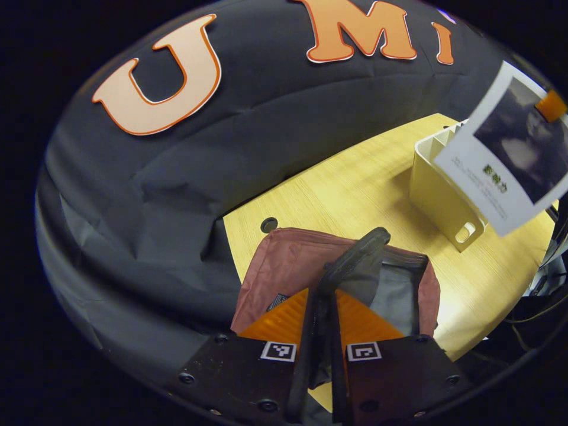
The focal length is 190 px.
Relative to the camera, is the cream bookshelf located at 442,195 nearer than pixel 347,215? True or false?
True

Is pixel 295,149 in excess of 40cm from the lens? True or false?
True

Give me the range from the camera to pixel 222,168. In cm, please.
44.6

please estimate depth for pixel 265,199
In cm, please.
59.1

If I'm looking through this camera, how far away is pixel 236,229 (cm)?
56.8

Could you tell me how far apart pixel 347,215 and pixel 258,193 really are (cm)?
28.6

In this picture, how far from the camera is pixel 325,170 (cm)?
57.1

